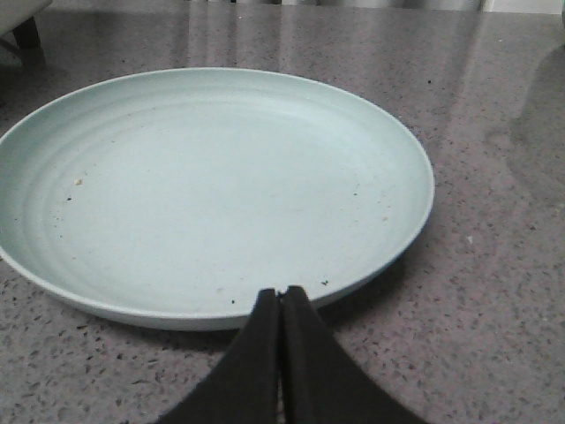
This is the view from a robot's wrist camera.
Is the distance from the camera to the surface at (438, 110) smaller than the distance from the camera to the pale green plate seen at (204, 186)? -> No.
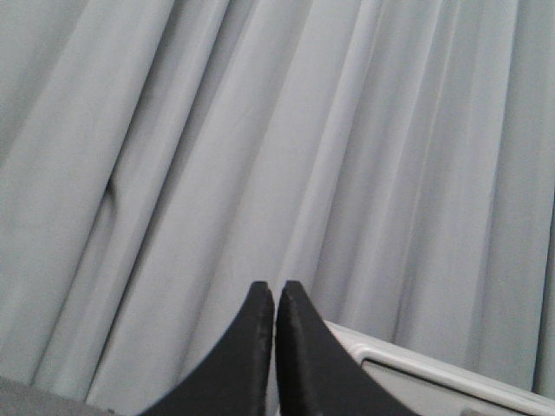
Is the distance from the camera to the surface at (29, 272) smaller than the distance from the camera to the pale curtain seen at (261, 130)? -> Yes.
